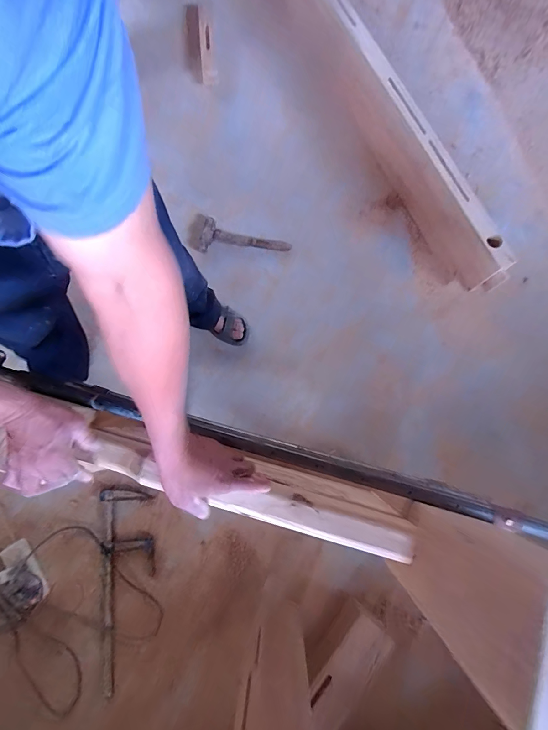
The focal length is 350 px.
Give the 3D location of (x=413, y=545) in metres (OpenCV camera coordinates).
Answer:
(0.189, 0.244, 0.475)

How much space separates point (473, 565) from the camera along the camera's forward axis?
0.361 m

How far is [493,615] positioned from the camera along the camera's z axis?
0.305 m

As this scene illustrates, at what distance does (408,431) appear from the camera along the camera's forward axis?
1169 mm

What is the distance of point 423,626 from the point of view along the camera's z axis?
3.421 ft

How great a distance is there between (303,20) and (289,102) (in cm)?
29.4

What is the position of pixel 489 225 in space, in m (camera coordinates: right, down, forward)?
(0.626, -0.407, 1.026)

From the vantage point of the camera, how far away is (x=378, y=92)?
4.004 feet

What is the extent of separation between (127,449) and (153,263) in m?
0.354

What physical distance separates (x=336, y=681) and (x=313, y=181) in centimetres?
160.2

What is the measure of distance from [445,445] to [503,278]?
1.801 feet

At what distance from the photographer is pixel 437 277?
1.220 metres

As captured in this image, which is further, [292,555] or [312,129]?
[312,129]

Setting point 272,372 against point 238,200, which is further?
point 238,200

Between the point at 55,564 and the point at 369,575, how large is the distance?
3.230ft

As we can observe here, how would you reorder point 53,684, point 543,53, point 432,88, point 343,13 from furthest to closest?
point 543,53 → point 432,88 → point 343,13 → point 53,684

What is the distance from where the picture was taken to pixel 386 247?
1272 mm

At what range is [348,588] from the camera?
41.99 inches

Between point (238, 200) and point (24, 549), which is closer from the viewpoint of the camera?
point (24, 549)

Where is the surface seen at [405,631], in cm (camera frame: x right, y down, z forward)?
(39.2, 79.3, 104.4)

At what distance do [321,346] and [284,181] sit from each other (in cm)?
67.5

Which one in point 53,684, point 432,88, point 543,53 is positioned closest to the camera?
point 53,684

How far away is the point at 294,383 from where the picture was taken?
4.025ft
